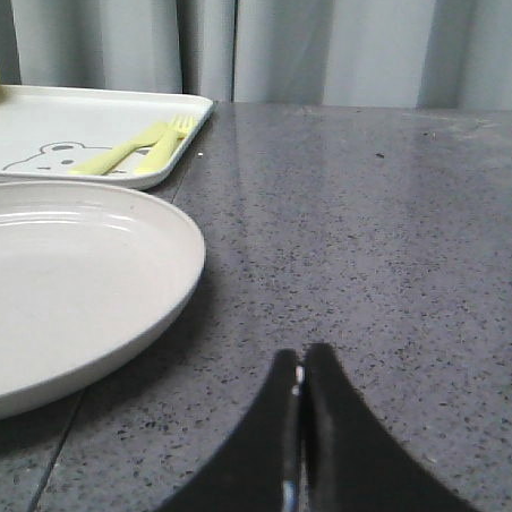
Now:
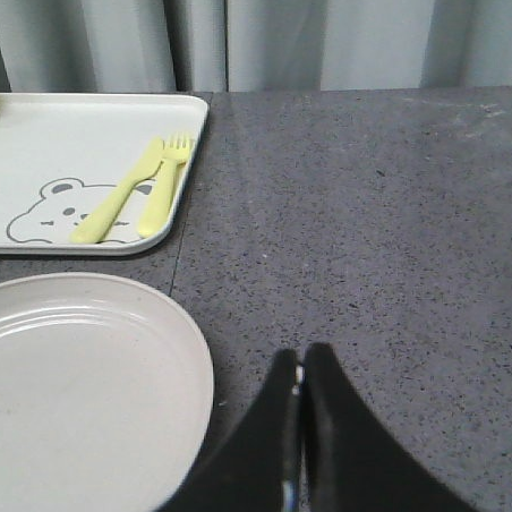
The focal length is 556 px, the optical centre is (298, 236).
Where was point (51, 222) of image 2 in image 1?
[48, 168]
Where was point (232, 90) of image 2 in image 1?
[237, 100]
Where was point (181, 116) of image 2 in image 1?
[185, 109]
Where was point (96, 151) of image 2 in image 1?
[100, 127]
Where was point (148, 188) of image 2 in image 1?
[147, 151]
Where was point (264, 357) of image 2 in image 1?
[257, 267]
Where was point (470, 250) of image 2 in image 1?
[470, 206]
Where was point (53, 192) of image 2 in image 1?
[53, 149]
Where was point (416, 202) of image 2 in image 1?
[415, 174]
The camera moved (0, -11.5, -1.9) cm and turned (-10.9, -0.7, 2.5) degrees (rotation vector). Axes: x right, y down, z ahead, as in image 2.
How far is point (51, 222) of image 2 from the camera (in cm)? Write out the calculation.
Same point in image 1: (48, 168)
Lens distortion: small
Corrected for the turn = (48, 168) rotated by (10.9, 0.7, -2.5) degrees = (41, 69)
Parallax in y = 69 - 222 = -153 px
Pixels from centre = 69 - 236 = -167 px
Depth = (focal length * move down - pixels from centre * move ahead) / parallax = (556 * (-11.5) - (-167) * (-1.9)) / (-153) = (-6394 - 317.3) / (-153) = -6711.3 / (-153) = 43.9 cm
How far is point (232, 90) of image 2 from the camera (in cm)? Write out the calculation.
Same point in image 1: (237, 100)
Lens distortion: small
Corrected for the turn = (237, 100) rotated by (10.9, 0.7, -2.5) degrees = (231, -16)
Parallax in y = -16 - 90 = -106 px
Pixels from centre = -16 - 236 = -252 px
Depth = (focal length * move down - pixels from centre * move ahead) / parallax = (556 * (-11.5) - (-252) * (-1.9)) / (-106) = (-6394 - 478.8) / (-106) = -6872.8 / (-106) = 64.8 cm
